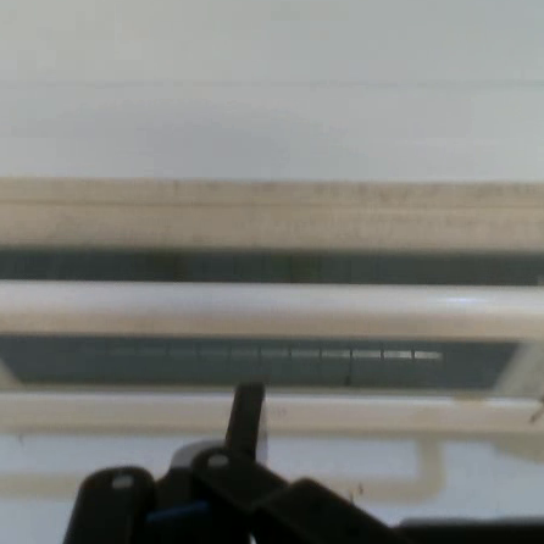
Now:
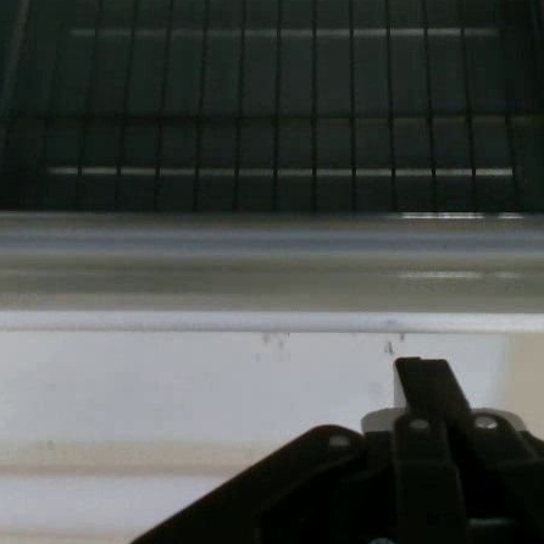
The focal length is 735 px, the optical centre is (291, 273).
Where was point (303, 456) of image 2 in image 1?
on the gripper
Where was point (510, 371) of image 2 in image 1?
[449, 512]
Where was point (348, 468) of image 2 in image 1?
moved
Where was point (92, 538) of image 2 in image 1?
out of view
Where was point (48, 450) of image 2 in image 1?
out of view
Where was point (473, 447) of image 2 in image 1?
on the gripper
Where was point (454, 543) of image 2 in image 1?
on the gripper
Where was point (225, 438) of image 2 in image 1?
out of view
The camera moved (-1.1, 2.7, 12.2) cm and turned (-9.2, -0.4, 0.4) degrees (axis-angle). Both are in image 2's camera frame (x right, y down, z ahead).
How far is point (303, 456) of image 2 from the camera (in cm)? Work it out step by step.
In image 1: it moves with the camera, so can't triangulate
Depth by eye ≈ 12.7 cm
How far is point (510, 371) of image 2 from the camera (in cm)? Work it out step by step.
In image 1: (449, 512)
Lens distortion: small
Without the rotation = (449, 512) rotated by (9.2, 0.4, -0.4) degrees = (450, 386)
Disparity in x = 450 − 510 = -60 px
Pixels from centre = 450 − 291 = 159 px
Depth = (focal length × move right − pixels from centre × move ahead) ÷ disparity = (735 × (-1.1) − 159 × 12.2) ÷ (-60) = (-808.5 − 1939.8) ÷ (-60) = -2748.3 ÷ (-60) = 45.8 cm
